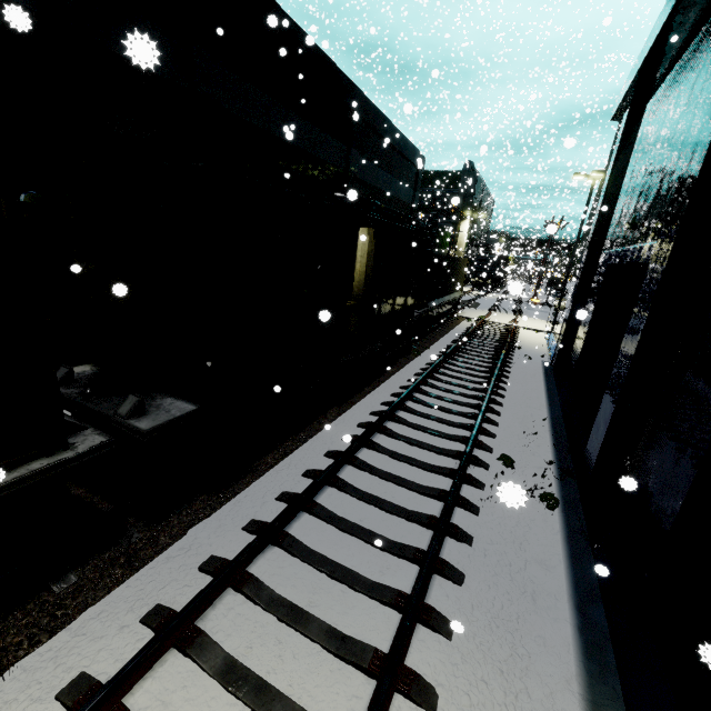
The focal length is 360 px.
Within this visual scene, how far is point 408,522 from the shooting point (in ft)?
18.6

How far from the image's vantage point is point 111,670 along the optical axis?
3.37 meters

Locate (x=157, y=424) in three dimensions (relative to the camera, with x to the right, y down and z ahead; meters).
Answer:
(-2.69, 0.94, 4.82)

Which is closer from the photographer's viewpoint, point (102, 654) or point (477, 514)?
point (102, 654)

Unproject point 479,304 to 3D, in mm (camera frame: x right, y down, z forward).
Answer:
(12533, -5114, 35969)

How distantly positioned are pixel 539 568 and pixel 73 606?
19.7 ft

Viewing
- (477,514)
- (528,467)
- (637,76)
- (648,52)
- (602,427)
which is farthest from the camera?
(637,76)

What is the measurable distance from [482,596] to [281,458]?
4.15 m

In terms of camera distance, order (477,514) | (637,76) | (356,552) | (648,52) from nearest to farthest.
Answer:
(356,552)
(477,514)
(648,52)
(637,76)

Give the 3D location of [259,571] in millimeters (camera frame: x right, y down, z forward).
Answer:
(-1220, 2742, 4512)

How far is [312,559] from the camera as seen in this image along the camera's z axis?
15.6 feet

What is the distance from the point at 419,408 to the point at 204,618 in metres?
7.05

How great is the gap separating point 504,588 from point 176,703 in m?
3.95

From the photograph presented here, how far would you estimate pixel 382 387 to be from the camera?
449 inches

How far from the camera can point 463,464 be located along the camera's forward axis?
6.89m

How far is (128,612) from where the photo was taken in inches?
154

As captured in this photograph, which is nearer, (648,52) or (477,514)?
(477,514)

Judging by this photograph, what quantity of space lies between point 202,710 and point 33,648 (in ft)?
6.34

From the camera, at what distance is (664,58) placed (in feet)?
32.0

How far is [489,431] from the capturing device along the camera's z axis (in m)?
8.81

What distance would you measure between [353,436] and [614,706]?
5.30 m

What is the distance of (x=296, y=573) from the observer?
180 inches
